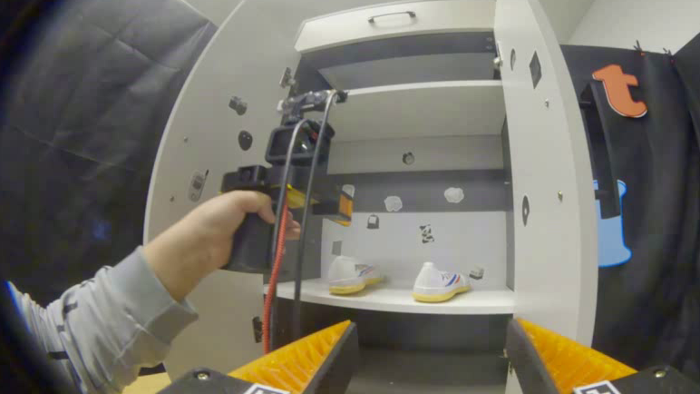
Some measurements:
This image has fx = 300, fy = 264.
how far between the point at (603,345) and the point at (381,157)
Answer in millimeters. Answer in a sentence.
That's roughly 1049 millimeters.
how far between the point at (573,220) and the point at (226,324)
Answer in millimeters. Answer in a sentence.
That's roughly 519 millimeters.
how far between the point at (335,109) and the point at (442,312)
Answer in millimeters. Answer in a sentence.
That's roughly 559 millimeters.
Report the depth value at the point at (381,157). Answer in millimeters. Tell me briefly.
Close to 829 millimeters.
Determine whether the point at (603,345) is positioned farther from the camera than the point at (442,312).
yes
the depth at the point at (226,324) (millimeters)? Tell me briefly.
Approximately 428 millimeters.
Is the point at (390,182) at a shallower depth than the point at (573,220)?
no
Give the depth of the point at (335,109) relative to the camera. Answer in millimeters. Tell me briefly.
Somewhere near 688 millimeters.
